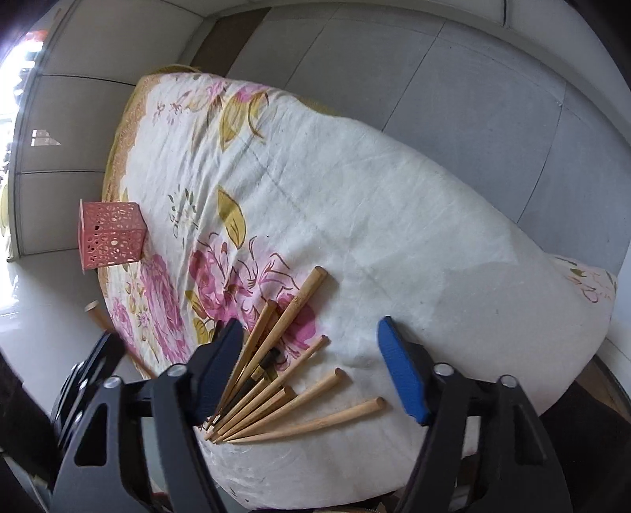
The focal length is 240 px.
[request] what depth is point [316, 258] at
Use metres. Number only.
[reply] 0.139
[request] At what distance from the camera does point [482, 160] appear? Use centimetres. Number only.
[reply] 31.6
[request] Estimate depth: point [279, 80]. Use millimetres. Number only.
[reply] 508
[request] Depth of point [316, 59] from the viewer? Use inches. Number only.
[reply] 17.6
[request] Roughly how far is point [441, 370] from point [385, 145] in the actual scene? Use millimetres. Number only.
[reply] 107
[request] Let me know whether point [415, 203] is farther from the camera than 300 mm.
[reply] no
